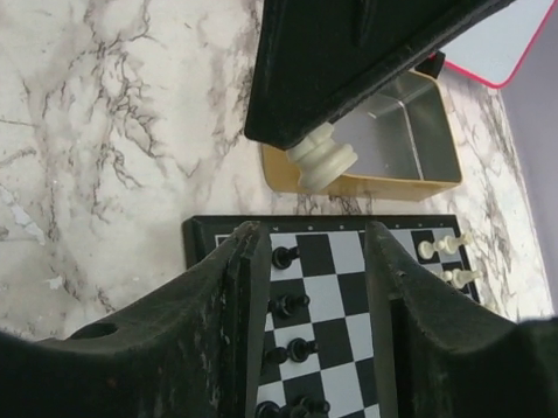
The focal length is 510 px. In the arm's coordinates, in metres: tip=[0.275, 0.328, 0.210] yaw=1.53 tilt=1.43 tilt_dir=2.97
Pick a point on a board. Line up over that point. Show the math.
Board: at (332, 377)
Going straight down, the gripper lands at: (94, 333)
Gap right in the image ≈ 0.155 m
Gap up in the image ≈ -0.013 m
Image right, in the arm's axes = (cos(yaw), sin(yaw)) = (cos(1.53), sin(1.53)) = (0.041, 0.999)
Image up, in the arm's axes = (-sin(yaw), cos(yaw)) = (-0.999, 0.041)
Move = gap right * image right + gap up * image up = 0.155 * (0.041, 0.999) + (-0.013) * (-0.999, 0.041) = (0.019, 0.154) m
Target = tip + move = (0.275, 0.328) + (0.019, 0.154) = (0.294, 0.482) m
Distance to move = sqrt(0.019^2 + 0.154^2) = 0.155 m
Lined up before moving (within 0.02 m)? 0.155 >= 0.02, so no
